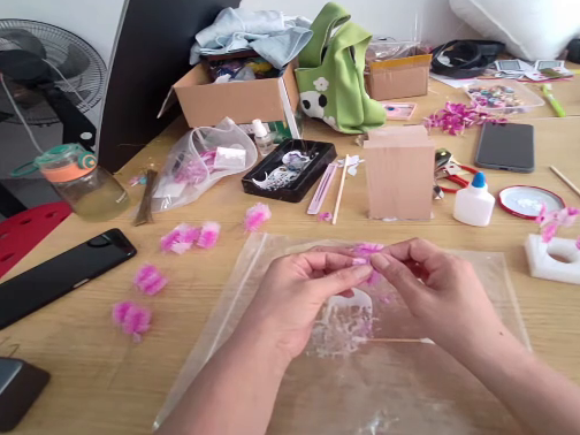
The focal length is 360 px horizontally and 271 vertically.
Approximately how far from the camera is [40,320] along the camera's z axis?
1.565 feet

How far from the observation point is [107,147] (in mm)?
569

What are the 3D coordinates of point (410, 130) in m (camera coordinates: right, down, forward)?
(0.217, -0.202, 0.609)

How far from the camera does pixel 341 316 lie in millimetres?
407

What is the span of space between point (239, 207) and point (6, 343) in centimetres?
31.8

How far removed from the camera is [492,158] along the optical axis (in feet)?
1.766

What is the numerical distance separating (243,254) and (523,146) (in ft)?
1.584

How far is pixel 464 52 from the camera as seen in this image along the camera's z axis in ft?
2.793

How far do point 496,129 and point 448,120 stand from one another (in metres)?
0.082

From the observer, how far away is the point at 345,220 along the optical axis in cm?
50.6

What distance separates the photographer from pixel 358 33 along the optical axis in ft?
1.799

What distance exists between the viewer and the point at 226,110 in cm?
60.3

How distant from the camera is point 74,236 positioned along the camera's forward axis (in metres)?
0.564

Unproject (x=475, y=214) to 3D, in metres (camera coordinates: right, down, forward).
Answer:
(0.222, -0.007, 0.439)

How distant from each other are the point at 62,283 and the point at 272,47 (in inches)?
22.43

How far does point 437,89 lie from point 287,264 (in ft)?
2.300

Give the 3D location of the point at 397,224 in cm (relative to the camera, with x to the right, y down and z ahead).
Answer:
(14.0, 1.0, 48.4)
